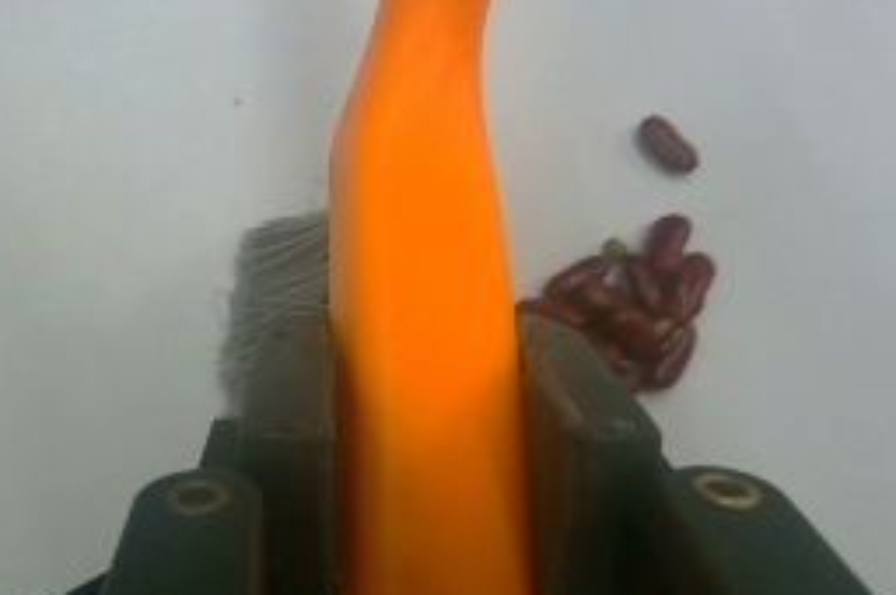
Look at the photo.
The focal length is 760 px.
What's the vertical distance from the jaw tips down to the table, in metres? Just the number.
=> 0.039
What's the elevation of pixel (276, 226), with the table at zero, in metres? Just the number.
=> 0.000
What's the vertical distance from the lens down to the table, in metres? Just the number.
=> 0.149
